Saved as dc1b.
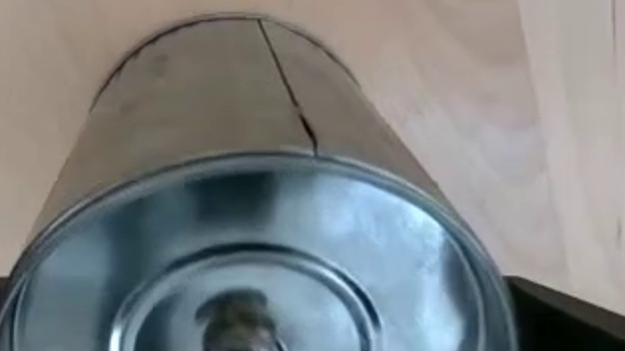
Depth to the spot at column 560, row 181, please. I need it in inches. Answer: 7.6 in
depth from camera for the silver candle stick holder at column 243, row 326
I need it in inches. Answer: 3.4 in
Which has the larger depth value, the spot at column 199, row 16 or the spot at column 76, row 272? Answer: the spot at column 199, row 16
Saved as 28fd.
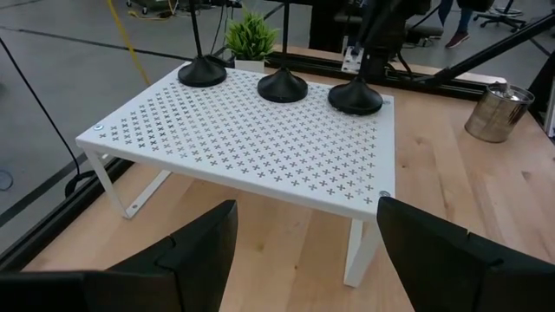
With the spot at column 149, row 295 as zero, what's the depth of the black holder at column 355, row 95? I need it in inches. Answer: 11.6 in
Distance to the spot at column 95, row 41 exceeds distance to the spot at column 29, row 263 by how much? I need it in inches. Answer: 114.0 in
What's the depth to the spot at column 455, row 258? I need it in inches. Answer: 2.6 in
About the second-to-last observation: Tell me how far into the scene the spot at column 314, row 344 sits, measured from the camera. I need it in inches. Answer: 3.6 in
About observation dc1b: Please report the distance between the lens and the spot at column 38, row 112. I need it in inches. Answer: 6.3 in
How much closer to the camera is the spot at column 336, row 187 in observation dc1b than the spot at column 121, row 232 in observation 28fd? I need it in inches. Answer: 11.1 in
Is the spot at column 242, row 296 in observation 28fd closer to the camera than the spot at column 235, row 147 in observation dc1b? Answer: no
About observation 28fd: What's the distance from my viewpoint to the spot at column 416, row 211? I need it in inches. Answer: 3.4 in
